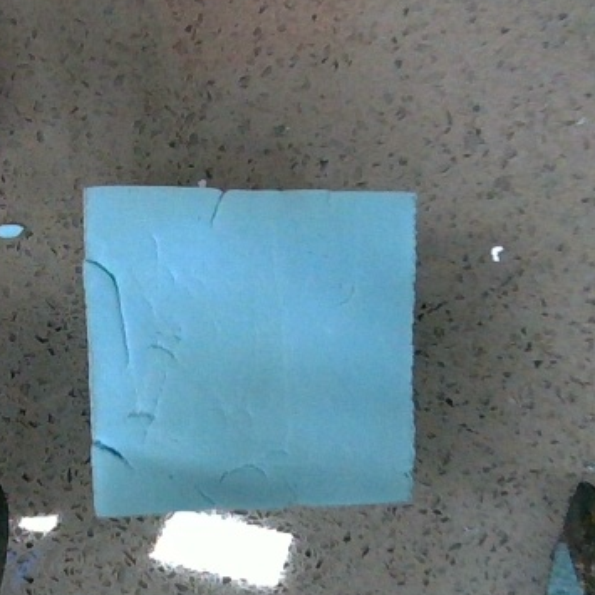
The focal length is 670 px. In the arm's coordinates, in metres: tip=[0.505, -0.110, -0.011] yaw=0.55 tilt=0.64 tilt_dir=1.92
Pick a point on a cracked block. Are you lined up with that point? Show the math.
Cracked block: at (252, 371)
Spot straight below the gripper: (256, 496)
Gap right in the image ≈ -0.003 m
Gap up in the image ≈ 0.023 m
Image right, in the arm's axes = (cos(yaw), sin(yaw)) = (cos(0.55), sin(0.55)) = (0.853, 0.523)
Image up, in the arm's axes = (-sin(yaw), cos(yaw)) = (-0.523, 0.853)
Move = gap right × image right + gap up × image up = -0.003 × (0.853, 0.523) + 0.023 × (-0.523, 0.853) = (-0.015, 0.018) m
Target = tip + move = (0.505, -0.110) + (-0.015, 0.018) = (0.490, -0.092) m
Length of the move = √((-0.015)² + 0.018²) = 0.023 m
Lined up (within 0.02 m)? 0.023 ≥ 0.02, so no
